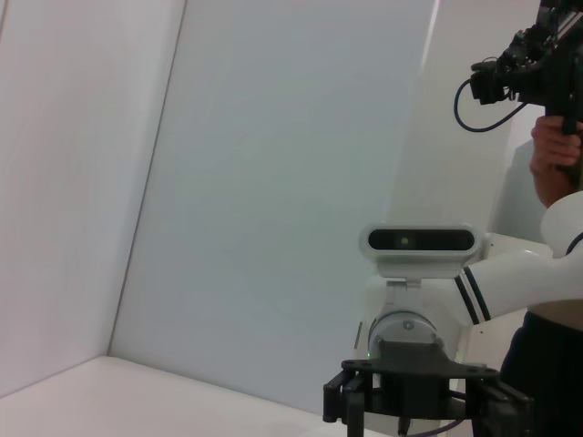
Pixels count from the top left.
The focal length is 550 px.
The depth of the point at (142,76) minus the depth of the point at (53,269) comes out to 13.6 centimetres.
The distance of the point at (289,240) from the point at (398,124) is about 24.2 centimetres.
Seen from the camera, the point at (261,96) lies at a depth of 88.8 centimetres.
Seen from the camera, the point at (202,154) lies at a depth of 89.5 centimetres.
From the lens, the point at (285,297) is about 84.7 centimetres away.
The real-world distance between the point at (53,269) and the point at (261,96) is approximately 40.7 centimetres.
